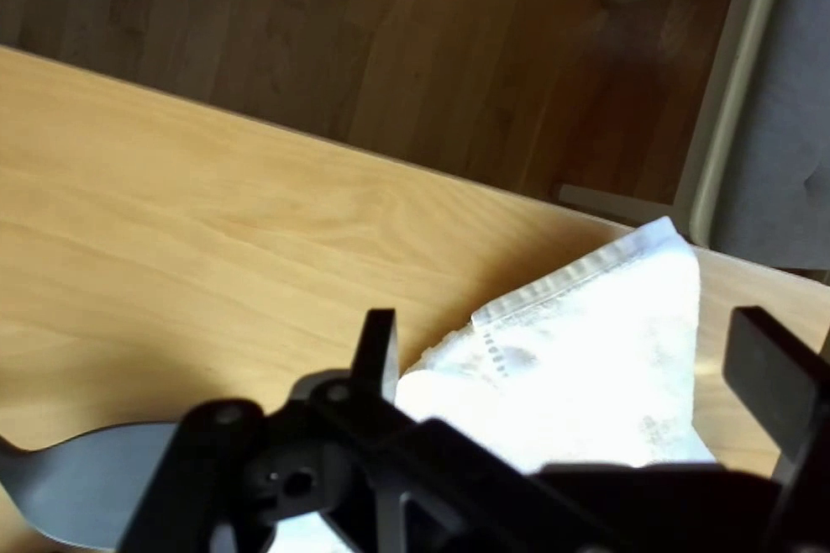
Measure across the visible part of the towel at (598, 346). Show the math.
Real span: about 17.4 cm
Endpoints: (419, 359), (696, 339)
Apparent span = sqrt((696 - 419)^2 + (359 - 339)^2) = 278 px
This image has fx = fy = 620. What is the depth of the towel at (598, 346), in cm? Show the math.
Distance = focal length * real span / apparent span = 620 * 17.4 / 278 = 38.8 cm
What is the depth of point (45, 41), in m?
0.971
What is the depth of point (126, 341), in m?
0.359
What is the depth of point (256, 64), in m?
1.040
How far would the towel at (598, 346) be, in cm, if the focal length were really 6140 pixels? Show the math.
Distance = focal length * real span / apparent span = 6140 * 17.4 / 278 = 384.3 cm
